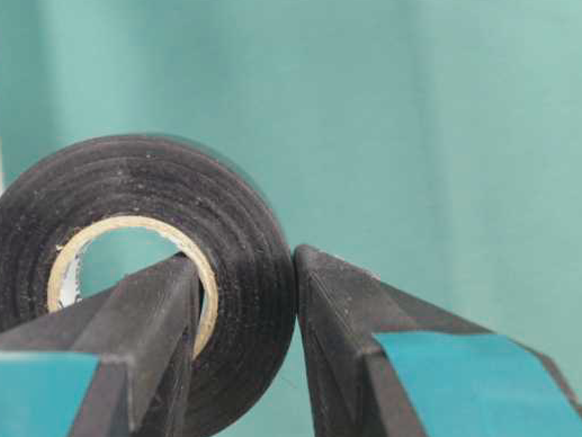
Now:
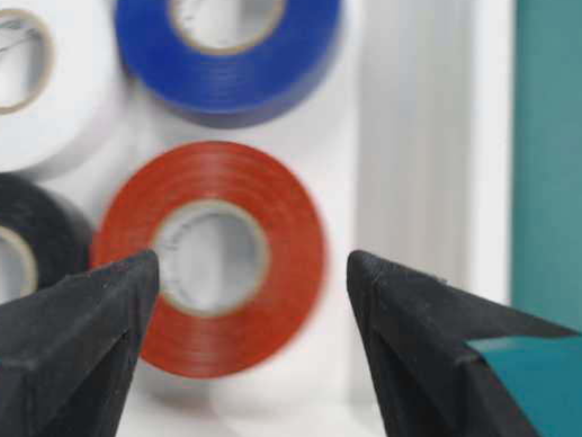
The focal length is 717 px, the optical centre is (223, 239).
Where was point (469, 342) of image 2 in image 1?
on the gripper
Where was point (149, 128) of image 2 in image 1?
out of view
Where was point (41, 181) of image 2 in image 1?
out of view
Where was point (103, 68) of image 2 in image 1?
out of view
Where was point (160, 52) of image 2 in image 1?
out of view
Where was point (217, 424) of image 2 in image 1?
out of view
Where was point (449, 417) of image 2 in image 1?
on the gripper
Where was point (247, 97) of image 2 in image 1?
out of view
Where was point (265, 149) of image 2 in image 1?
out of view
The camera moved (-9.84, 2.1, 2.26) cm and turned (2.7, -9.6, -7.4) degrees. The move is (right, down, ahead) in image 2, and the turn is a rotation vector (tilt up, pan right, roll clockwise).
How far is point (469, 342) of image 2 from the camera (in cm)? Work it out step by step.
Same point in image 1: it moves with the camera, so can't triangulate
Estimated depth ≈ 10.0 cm
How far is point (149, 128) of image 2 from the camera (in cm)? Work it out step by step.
Same point in image 1: out of view, so can't triangulate
Estimated depth ≈ 24.5 cm
